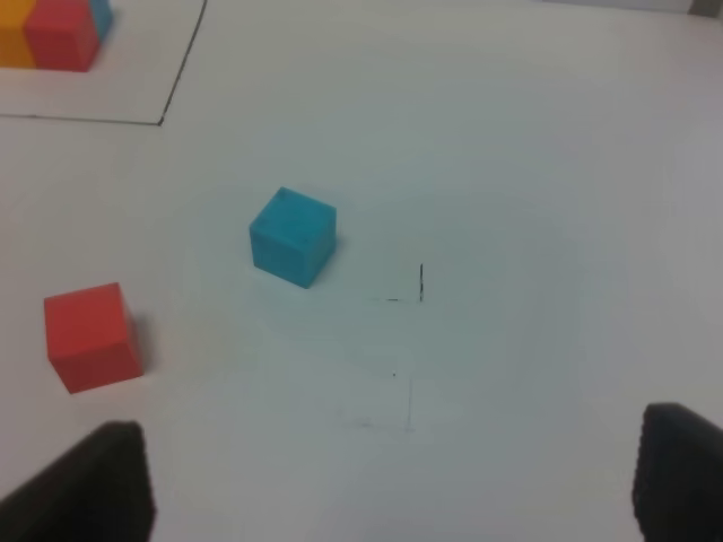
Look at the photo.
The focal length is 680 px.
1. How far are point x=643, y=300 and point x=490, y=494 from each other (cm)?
approximately 17.3 cm
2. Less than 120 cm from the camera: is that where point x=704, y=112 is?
yes
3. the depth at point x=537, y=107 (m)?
approximately 0.565 m
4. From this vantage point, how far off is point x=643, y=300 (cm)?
approximately 44.4 cm
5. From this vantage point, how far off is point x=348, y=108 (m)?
approximately 0.555 m
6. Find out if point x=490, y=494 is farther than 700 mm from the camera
no
